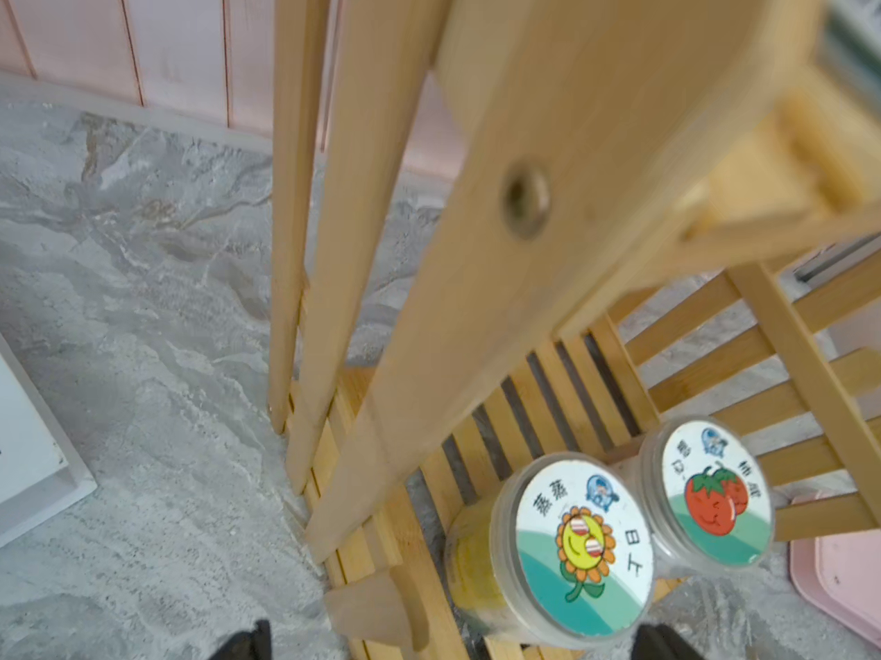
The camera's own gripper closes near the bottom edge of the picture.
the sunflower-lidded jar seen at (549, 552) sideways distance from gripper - right 0.044 meters
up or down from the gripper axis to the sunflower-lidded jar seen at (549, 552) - down
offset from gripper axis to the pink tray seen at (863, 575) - right 0.333 meters, down 0.215 meters
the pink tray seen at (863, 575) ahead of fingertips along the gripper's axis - 0.206 meters
